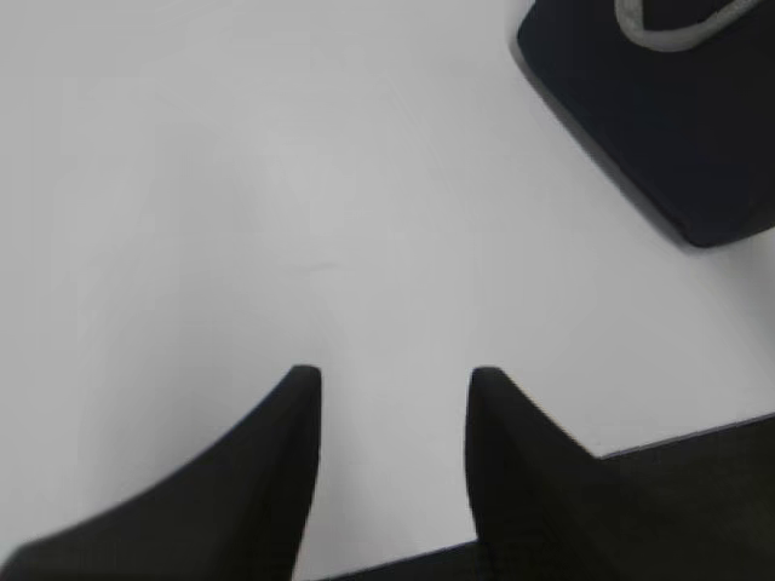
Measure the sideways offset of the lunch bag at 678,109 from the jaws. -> 18.7 centimeters right or so.
